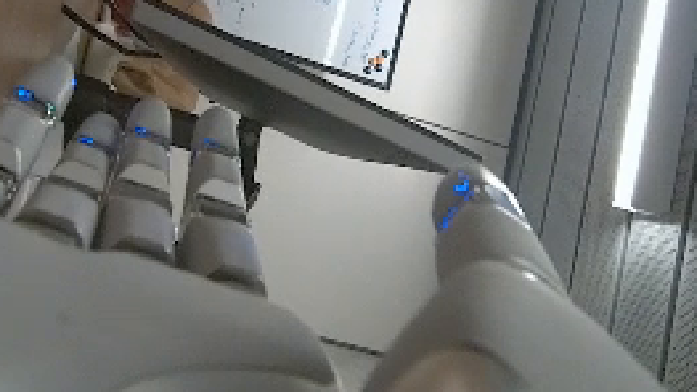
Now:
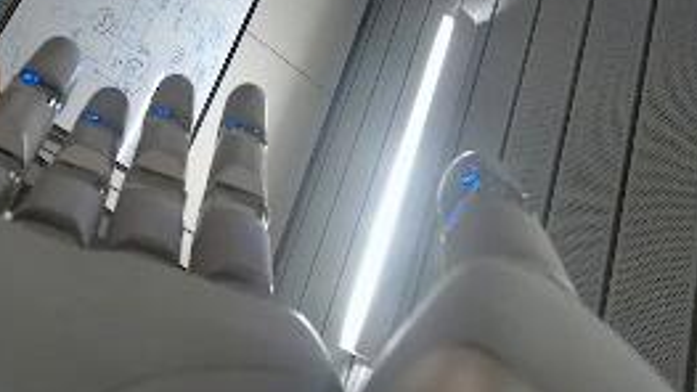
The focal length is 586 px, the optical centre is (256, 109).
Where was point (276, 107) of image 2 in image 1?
out of view
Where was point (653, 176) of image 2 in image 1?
out of view
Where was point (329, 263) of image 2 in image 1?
[580, 121]
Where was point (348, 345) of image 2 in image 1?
[622, 203]
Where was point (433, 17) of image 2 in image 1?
out of view
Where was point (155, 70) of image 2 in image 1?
out of view
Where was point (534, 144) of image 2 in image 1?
out of view
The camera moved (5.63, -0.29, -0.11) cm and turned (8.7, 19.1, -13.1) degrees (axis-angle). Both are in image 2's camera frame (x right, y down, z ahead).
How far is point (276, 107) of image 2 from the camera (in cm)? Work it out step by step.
Match in image 1: out of view, so can't triangulate
Estimated depth ≈ 269.7 cm
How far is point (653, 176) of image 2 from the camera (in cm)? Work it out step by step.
Match in image 1: out of view, so can't triangulate
Estimated depth ≈ 147.1 cm
